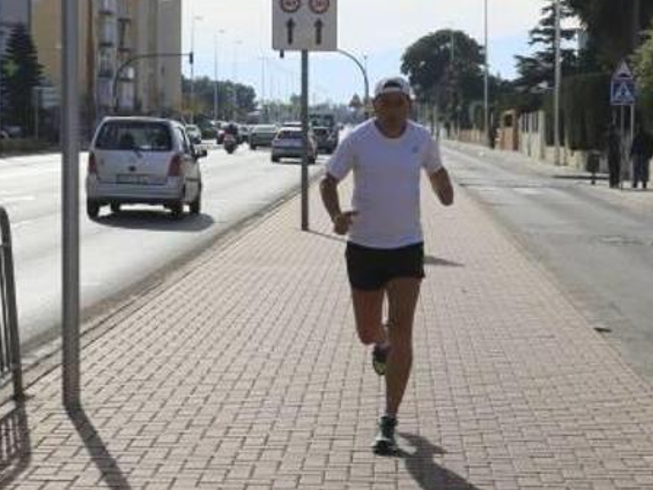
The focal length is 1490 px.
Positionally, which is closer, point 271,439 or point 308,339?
point 271,439

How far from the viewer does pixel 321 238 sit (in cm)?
2108

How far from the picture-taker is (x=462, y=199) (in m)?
35.4

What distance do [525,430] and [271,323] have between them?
438 cm

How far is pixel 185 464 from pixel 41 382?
2.44 metres

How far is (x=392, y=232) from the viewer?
7423 millimetres

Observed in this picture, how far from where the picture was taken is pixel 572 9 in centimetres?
6613

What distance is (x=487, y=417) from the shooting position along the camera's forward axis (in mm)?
8153

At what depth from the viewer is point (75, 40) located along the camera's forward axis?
321 inches

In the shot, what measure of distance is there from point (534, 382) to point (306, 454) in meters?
2.54

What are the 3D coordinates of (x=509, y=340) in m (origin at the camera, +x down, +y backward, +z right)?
(0.72, -11.11, 1.37)

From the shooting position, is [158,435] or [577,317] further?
[577,317]

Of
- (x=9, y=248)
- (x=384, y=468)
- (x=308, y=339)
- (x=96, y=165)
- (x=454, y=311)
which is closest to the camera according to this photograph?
(x=384, y=468)

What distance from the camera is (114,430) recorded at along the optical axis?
7.66 meters

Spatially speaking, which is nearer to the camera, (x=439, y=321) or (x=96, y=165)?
(x=439, y=321)

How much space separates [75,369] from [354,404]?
157cm

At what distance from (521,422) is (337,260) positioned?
31.8 feet

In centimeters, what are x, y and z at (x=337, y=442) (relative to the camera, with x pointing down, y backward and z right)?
(99, -745, 5)

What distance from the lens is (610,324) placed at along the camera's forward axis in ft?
41.0

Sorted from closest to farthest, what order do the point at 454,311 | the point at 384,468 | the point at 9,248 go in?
1. the point at 384,468
2. the point at 9,248
3. the point at 454,311

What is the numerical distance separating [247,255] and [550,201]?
58.1 feet

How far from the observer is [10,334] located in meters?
8.47

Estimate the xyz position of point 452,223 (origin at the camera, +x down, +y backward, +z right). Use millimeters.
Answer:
(-358, -25076, 2131)
